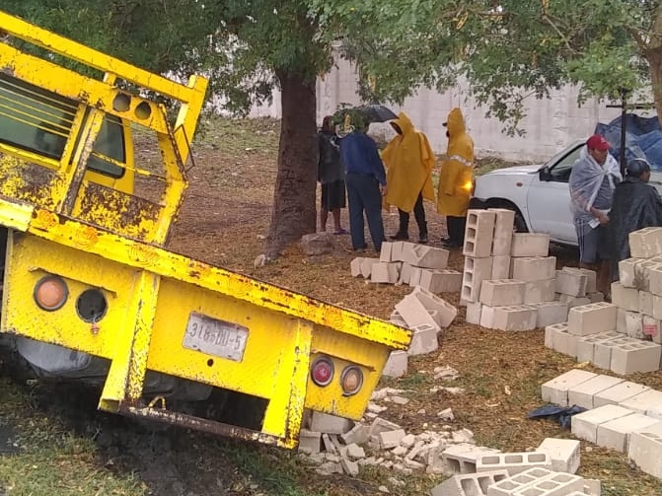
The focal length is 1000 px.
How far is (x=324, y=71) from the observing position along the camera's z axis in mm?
9720

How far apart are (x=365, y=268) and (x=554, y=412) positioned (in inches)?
146

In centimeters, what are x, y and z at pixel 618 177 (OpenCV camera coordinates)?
(280, -69, 977)

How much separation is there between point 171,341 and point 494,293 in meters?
4.87

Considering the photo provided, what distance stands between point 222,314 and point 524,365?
403 centimetres

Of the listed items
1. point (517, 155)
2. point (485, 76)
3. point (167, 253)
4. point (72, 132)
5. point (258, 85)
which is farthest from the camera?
point (517, 155)

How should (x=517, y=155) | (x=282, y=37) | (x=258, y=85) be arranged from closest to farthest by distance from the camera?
(x=282, y=37) < (x=258, y=85) < (x=517, y=155)

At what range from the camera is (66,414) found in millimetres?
5565

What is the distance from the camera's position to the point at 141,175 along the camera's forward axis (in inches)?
239

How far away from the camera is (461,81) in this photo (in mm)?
19227

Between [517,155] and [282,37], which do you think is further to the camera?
[517,155]

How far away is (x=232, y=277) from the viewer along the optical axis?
454 cm

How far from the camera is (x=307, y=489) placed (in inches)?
202

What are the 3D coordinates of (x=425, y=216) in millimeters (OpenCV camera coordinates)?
(1296, -438, 13713)

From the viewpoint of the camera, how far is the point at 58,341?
4478 millimetres

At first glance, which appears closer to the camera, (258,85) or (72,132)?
(72,132)

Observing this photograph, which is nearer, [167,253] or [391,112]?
[167,253]

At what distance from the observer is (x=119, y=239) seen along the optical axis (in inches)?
172

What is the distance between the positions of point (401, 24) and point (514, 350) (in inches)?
127

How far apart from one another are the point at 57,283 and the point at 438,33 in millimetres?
3564

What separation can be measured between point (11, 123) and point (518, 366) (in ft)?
14.1

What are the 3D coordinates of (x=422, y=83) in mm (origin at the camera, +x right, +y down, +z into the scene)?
(851, -1532, 9228)

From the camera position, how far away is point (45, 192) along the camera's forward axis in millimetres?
5977
